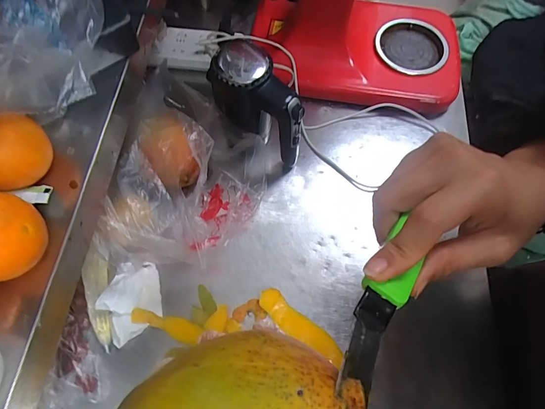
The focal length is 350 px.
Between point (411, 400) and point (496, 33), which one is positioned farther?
point (496, 33)

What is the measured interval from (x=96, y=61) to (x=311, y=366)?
1.193 ft

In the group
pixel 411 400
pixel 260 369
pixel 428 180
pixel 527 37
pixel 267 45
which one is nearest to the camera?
pixel 260 369

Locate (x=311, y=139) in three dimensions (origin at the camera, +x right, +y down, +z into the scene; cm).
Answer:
(6.7, -11.2, 60.5)

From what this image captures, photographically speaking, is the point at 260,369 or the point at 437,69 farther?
the point at 437,69

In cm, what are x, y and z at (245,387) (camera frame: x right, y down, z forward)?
(-1.2, 8.2, 15.6)

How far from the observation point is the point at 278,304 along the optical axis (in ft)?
1.607

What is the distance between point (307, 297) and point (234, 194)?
0.605ft

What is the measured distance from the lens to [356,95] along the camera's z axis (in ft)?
2.020

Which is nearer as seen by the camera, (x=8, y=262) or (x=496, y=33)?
(x=8, y=262)

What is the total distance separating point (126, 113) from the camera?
0.416m

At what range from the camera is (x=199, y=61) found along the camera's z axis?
0.622 m

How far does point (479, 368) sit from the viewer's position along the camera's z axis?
444mm

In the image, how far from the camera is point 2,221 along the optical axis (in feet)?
0.836

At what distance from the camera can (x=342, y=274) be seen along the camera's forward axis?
519 millimetres

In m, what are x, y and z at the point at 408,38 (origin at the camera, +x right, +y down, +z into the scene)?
(0.248, -0.302, 0.637)

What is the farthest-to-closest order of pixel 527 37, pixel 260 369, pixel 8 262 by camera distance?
pixel 527 37, pixel 8 262, pixel 260 369

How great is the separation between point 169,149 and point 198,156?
0.125 ft

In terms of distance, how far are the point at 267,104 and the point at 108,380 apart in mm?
429

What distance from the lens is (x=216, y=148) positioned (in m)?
0.562

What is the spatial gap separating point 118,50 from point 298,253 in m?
0.350

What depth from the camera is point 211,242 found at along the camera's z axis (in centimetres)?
46.2

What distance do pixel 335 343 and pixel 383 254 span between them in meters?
0.319
